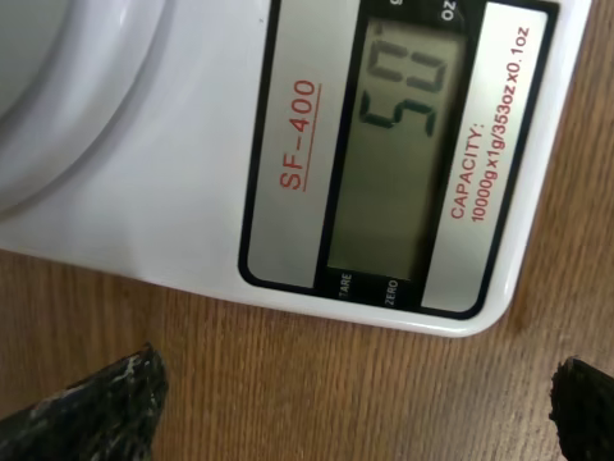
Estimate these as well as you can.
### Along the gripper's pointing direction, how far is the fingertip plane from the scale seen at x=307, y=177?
1.4cm.

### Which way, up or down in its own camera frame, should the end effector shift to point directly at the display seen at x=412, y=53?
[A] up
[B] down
[A] up

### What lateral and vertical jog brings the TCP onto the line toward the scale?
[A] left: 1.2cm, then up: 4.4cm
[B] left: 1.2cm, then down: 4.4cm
[A] left: 1.2cm, then up: 4.4cm

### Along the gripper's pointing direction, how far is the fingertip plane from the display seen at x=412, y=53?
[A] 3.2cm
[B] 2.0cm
[B] 2.0cm

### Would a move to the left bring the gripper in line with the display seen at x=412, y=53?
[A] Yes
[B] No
[B] No

